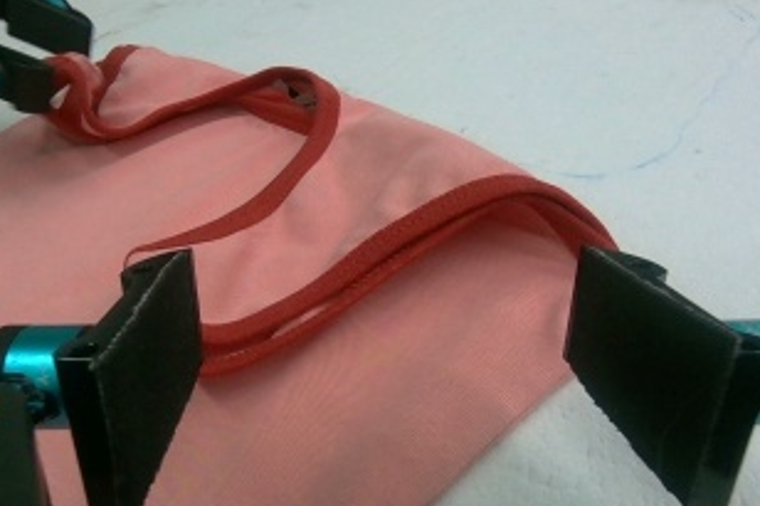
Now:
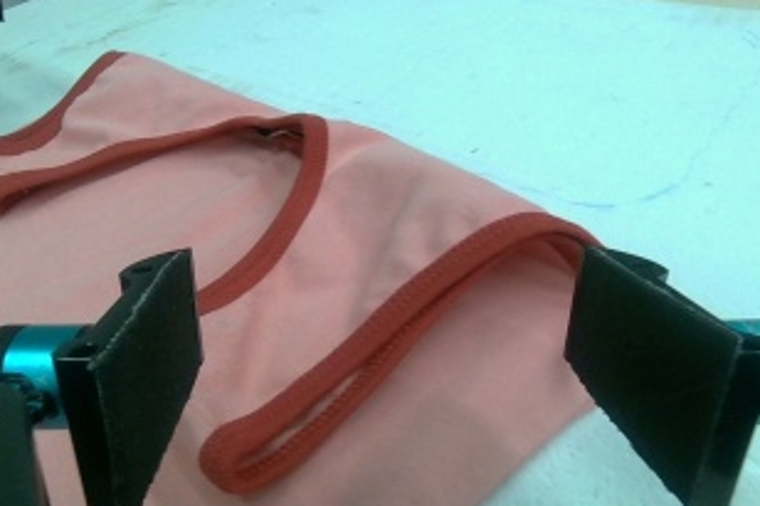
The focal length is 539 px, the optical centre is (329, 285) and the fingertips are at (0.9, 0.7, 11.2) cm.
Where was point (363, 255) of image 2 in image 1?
[355, 205]
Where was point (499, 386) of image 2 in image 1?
[485, 346]
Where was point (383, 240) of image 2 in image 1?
[375, 194]
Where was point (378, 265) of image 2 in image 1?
[365, 214]
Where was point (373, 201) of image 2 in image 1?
[373, 158]
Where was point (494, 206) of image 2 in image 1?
[480, 167]
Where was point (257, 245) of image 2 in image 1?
[262, 192]
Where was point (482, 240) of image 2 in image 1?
[462, 195]
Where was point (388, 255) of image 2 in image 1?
[375, 205]
